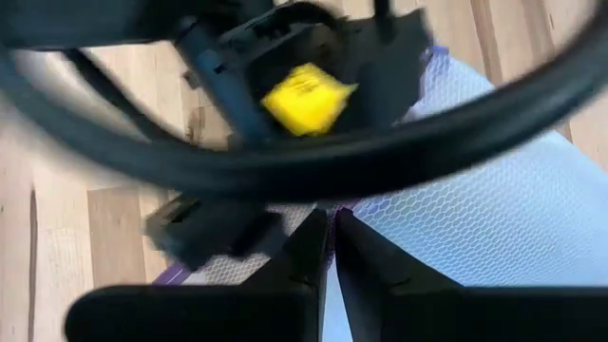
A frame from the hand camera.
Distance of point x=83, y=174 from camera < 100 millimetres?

No

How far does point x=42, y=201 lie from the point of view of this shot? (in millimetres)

Estimated at 254 millimetres.

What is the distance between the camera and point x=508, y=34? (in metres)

About 0.251 metres from the camera.

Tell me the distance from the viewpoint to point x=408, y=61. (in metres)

It's about 0.117 metres away.

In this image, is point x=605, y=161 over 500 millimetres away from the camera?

No

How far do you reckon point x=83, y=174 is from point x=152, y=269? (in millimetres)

100 millimetres or so.

